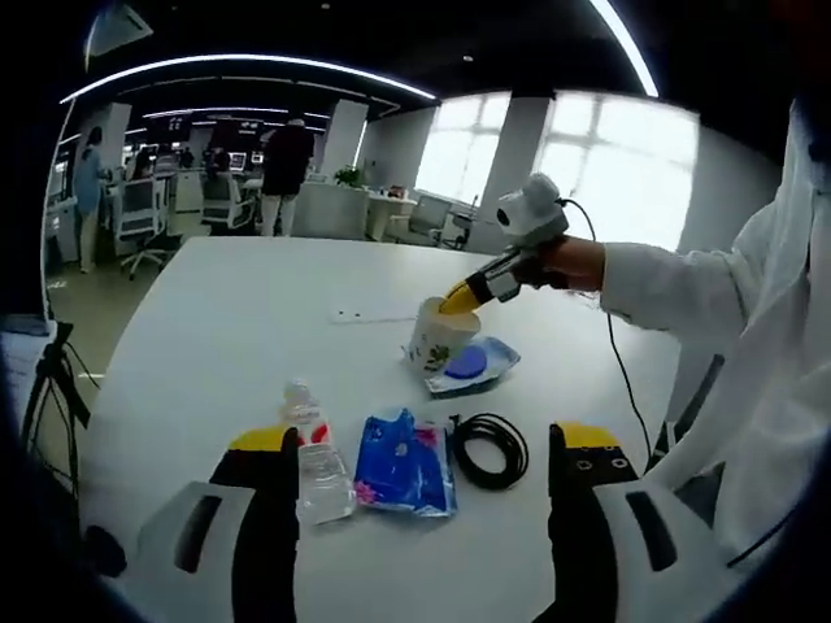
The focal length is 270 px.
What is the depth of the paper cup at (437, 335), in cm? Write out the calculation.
Physical span ≈ 5.9 cm
Opposite edges: (417, 318), (457, 353)
Span in the image = √((457 - 417)² + (353 - 318)²) = 53 px
Distance from the camera = focal length × physical span / span in the image = 270 × 5.9 / 53 = 30.1 cm
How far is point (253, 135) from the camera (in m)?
2.235
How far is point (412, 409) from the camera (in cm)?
37.3
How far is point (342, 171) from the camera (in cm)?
328.6
